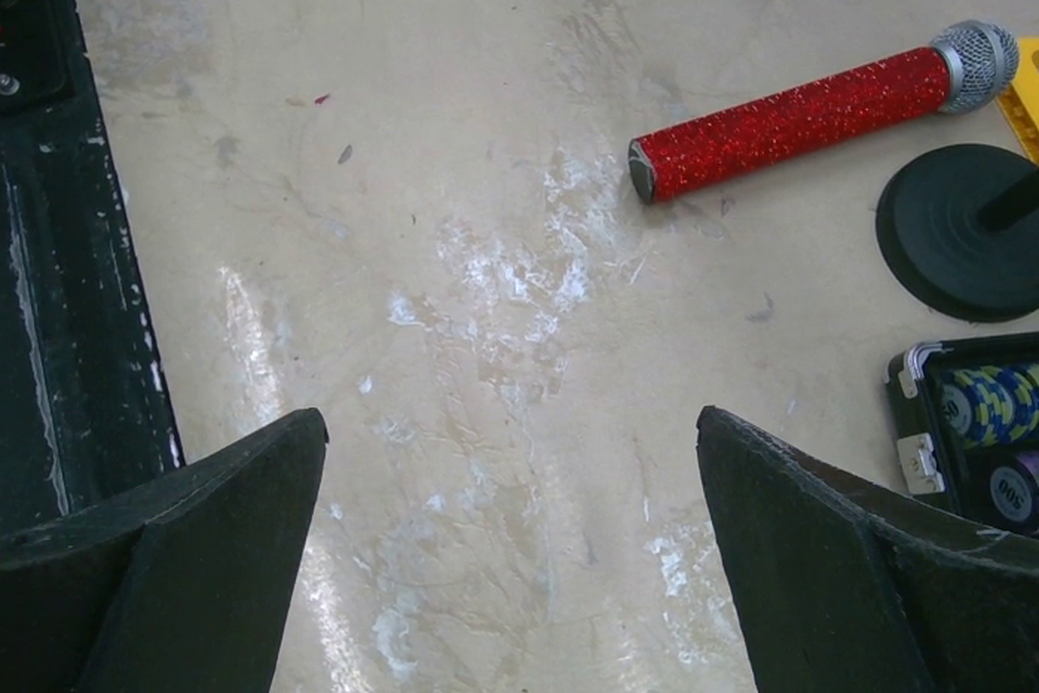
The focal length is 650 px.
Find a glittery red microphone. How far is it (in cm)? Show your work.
Pixel: (946, 76)
Endpoints: (635, 184), (1017, 47)
Span in the image = sqrt((1017 - 635)^2 + (184 - 47)^2) = 406 px
Physical span: about 22.9 cm
Depth = focal length * physical span / span in the image = 650 * 22.9 / 406 = 36.7 cm
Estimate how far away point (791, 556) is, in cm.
9.8
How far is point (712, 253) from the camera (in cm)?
38.2
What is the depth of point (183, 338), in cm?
37.6
